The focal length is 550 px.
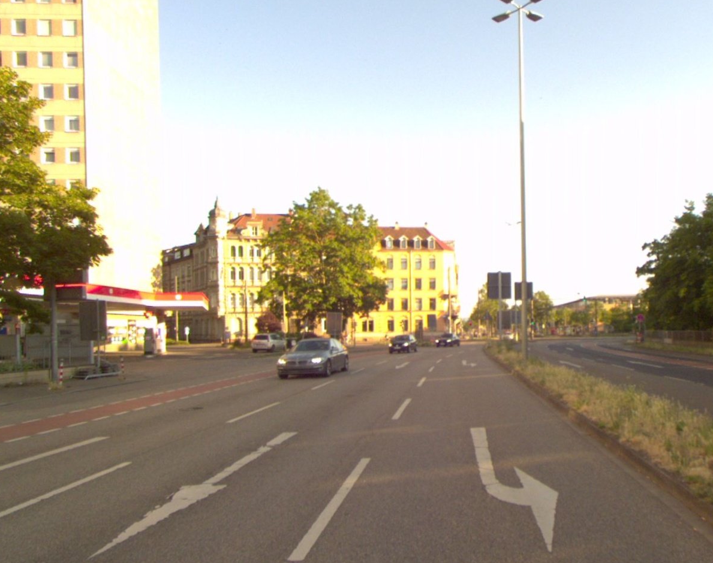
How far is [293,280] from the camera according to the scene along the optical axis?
5867 cm

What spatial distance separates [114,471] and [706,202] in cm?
4587

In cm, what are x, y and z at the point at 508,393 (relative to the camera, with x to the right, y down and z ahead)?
(393, 285, 1319)

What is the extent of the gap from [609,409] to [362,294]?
4657 centimetres

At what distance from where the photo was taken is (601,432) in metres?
7.10

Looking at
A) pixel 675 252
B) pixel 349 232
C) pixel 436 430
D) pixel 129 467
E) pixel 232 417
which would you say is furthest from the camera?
pixel 349 232

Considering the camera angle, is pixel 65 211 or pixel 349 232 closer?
pixel 65 211

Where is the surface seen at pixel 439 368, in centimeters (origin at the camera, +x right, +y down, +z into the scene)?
(376, 379, 2304)

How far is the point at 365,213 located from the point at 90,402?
45.0 metres

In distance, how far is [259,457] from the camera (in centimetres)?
767

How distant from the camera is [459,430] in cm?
872

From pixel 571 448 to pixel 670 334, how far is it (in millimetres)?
50129

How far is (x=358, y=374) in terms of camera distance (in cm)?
2155

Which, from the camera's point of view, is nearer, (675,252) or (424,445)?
(424,445)

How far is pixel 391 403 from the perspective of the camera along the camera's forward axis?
40.4 feet

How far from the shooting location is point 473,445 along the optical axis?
7.53m

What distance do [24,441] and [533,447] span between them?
28.7 ft

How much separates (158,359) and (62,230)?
18333mm

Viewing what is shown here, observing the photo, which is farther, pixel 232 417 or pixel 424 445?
pixel 232 417

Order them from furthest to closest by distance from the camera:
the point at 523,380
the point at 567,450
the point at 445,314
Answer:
the point at 445,314, the point at 523,380, the point at 567,450

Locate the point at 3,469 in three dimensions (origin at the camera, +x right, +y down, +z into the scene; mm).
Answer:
(-4651, 2587, 8087)

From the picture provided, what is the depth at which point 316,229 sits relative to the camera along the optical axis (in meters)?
56.8

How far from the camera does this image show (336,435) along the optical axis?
8.94 m
